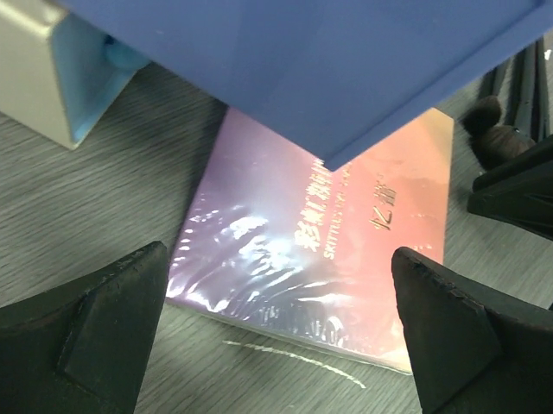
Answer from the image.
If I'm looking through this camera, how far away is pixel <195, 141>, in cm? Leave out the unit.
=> 19.2
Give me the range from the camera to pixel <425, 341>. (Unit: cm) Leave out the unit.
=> 11.3
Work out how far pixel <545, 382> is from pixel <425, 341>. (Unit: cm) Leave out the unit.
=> 5.3
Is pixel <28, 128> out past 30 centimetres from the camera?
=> no
